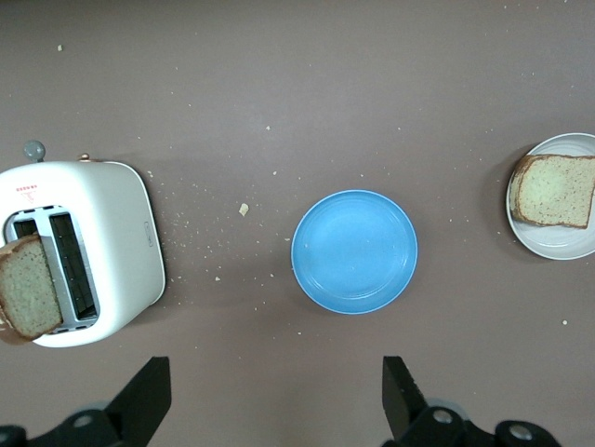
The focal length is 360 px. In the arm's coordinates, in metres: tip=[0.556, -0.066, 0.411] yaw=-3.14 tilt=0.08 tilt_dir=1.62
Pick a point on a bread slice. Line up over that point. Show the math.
Bread slice: at (30, 300)
Where the gripper would land: (293, 223)
Offset right in the picture: about -0.281 m
Offset up in the picture: about -0.048 m
Picture right, in the arm's axes = (cos(yaw), sin(yaw)) = (cos(-3.14), sin(-3.14)) = (-1.000, -0.002)
Picture up, in the arm's axes = (-sin(yaw), cos(yaw)) = (0.002, -1.000)
Move = offset right * picture right + offset up * picture up = -0.281 * (-1.000, -0.002) + (-0.048) * (0.002, -1.000) = (0.281, 0.049) m
Target = tip + move = (0.556, -0.066) + (0.281, 0.049) = (0.837, -0.017) m
Length of the move = sqrt(0.281^2 + 0.049^2) = 0.285 m
Lined up before the move (within 0.02 m)? 0.285 >= 0.02, so no
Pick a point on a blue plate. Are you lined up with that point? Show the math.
Blue plate: at (353, 252)
Where the gripper would land: (293, 223)
Offset right in the picture: about 0.097 m
Offset up in the picture: about -0.050 m
Picture right, in the arm's axes = (cos(yaw), sin(yaw)) = (cos(-3.14), sin(-3.14)) = (-1.000, -0.002)
Picture up, in the arm's axes = (-sin(yaw), cos(yaw)) = (0.002, -1.000)
Move = offset right * picture right + offset up * picture up = 0.097 * (-1.000, -0.002) + (-0.050) * (0.002, -1.000) = (-0.097, 0.050) m
Target = tip + move = (0.556, -0.066) + (-0.097, 0.050) = (0.459, -0.016) m
Length of the move = sqrt((-0.097)^2 + 0.050^2) = 0.109 m
Lined up (within 0.02 m)? 0.109 >= 0.02, so no
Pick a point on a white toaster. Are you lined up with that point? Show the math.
White toaster: at (107, 242)
Where the gripper would land: (293, 223)
Offset right in the picture: about -0.217 m
Offset up in the picture: about 0.005 m (measured in the arm's xy plane; from this camera angle, the point appears below the landing spot)
Picture right, in the arm's axes = (cos(yaw), sin(yaw)) = (cos(-3.14), sin(-3.14)) = (-1.000, -0.002)
Picture up, in the arm's axes = (-sin(yaw), cos(yaw)) = (0.002, -1.000)
Move = offset right * picture right + offset up * picture up = -0.217 * (-1.000, -0.002) + 0.005 * (0.002, -1.000) = (0.217, -0.005) m
Target = tip + move = (0.556, -0.066) + (0.217, -0.005) = (0.773, -0.071) m
Length of the move = sqrt(0.217^2 + (-0.005)^2) = 0.217 m
Lined up (within 0.02 m)? 0.217 >= 0.02, so no
